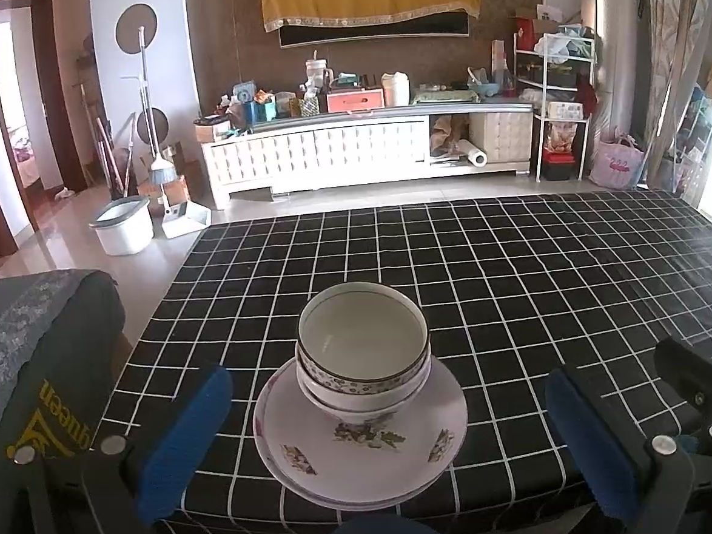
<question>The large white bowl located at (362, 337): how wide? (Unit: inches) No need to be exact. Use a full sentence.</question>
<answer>Width-wise, the large white bowl located at (362, 337) comes in at 4 in.</answer>
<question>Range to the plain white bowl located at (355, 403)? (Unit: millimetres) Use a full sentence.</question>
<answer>In this image, the depth of the plain white bowl located at (355, 403) is roughly 265 mm.</answer>
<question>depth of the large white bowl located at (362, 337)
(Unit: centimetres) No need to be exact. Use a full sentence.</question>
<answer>Along the camera's viewing axis, the large white bowl located at (362, 337) is 30 cm out.</answer>
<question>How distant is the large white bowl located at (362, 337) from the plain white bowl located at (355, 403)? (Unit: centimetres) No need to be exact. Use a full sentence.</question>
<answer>The plain white bowl located at (355, 403) and the large white bowl located at (362, 337) sit about 6 cm from each other.</answer>
